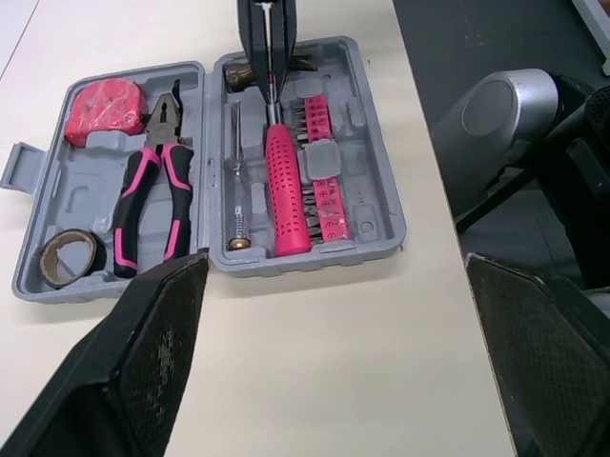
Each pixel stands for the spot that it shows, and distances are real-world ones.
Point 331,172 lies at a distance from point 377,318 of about 4 inches.
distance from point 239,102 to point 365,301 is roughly 7 inches
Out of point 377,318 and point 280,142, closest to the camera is point 377,318.
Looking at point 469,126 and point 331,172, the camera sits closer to point 331,172.
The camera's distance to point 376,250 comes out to 9 inches.
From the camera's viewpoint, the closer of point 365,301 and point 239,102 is point 365,301.
